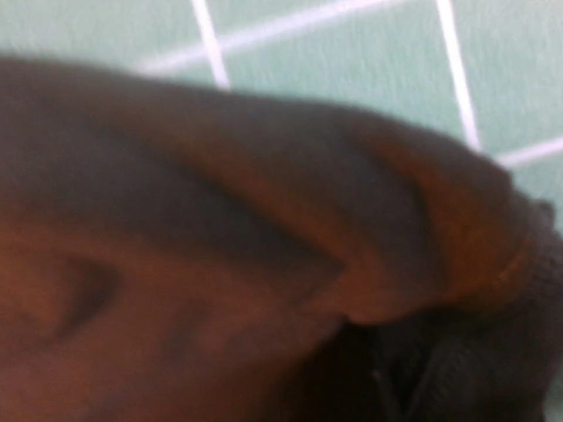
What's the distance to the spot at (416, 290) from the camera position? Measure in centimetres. 11 centimetres.
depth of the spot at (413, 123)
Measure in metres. 0.11 metres.
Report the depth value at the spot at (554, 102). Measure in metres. 0.11 metres.
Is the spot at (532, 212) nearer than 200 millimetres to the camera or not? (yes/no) Yes.
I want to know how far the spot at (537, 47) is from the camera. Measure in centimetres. 11 centimetres.
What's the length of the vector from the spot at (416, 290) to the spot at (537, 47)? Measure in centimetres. 6 centimetres.
